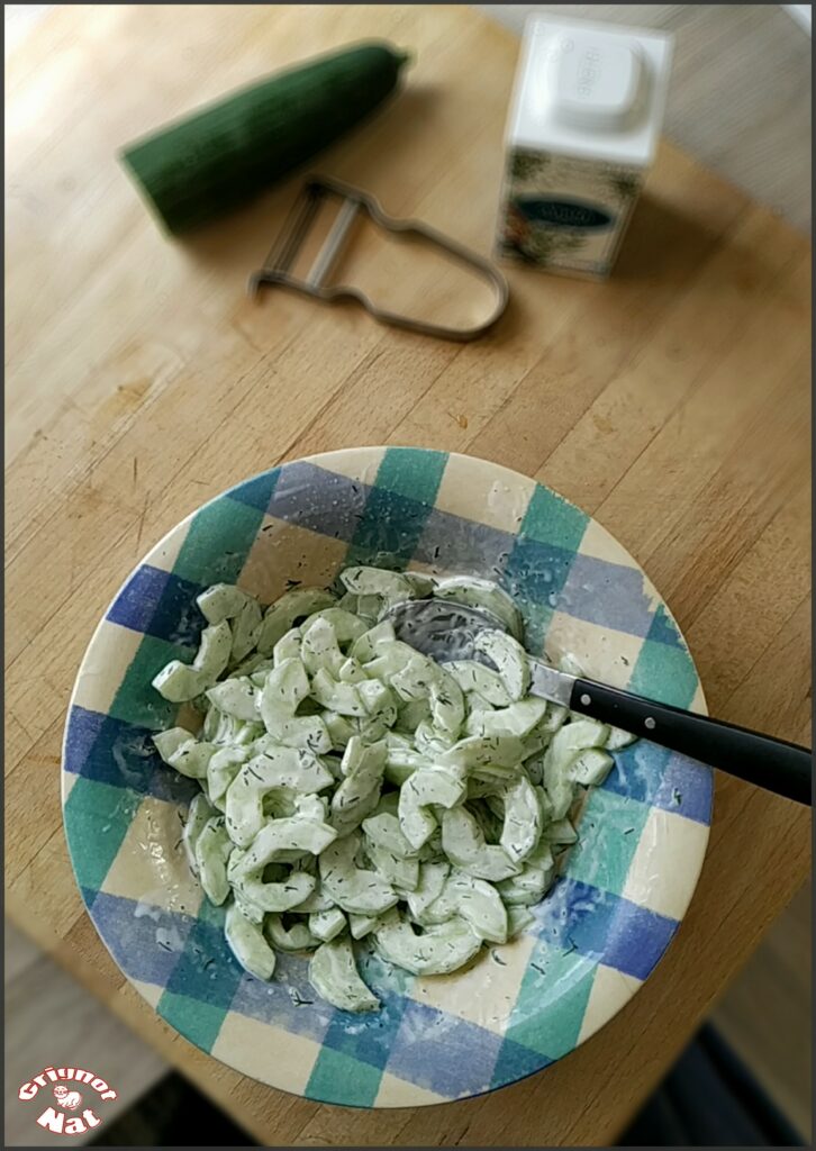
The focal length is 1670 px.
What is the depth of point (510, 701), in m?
0.608
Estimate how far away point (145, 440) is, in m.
0.669
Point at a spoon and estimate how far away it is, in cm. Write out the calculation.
Location: (615, 703)
Endpoints: (390, 609), (808, 781)
Apparent span = √((808 − 390)² + (781 − 609)²) = 452 px
Real span ≈ 15.8 cm
Depth = focal length × real span ÷ apparent span = 1670 × 15.8 ÷ 452 = 58.4 cm
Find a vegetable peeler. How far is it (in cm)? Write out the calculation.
Location: (338, 243)
Endpoints: (281, 229), (507, 302)
Apparent span = √((507 − 281)² + (302 − 229)²) = 237 px
Real span ≈ 9.9 cm
Depth = focal length × real span ÷ apparent span = 1670 × 9.9 ÷ 237 = 69.8 cm
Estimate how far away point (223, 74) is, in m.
0.718
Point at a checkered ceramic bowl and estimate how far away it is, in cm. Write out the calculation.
Location: (569, 922)
Endpoints: (362, 447), (407, 1102)
Apparent span = √((407 − 362)² + (1102 − 447)²) = 657 px
Real span ≈ 23.1 cm
Depth = focal length × real span ÷ apparent span = 1670 × 23.1 ÷ 657 = 58.7 cm
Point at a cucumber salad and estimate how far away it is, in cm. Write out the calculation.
Location: (371, 778)
Endpoints: (174, 661), (546, 885)
Apparent span = √((546 − 174)² + (885 − 661)²) = 434 px
Real span ≈ 15.6 cm
Depth = focal length × real span ÷ apparent span = 1670 × 15.6 ÷ 434 = 60.0 cm
